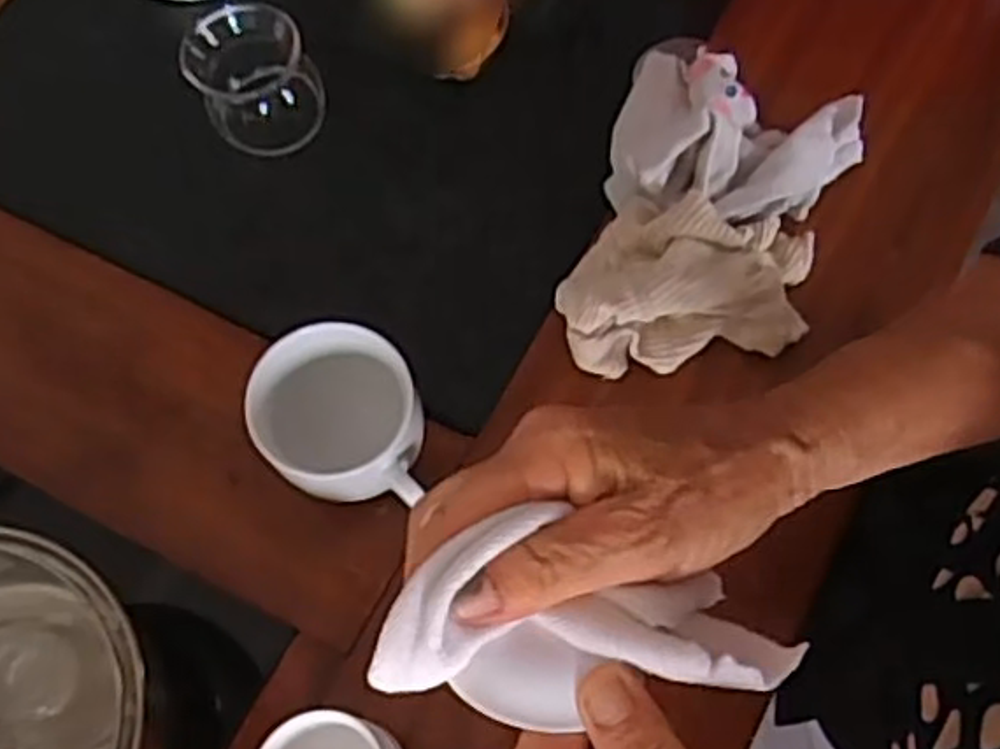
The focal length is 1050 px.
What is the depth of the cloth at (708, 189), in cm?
55.7
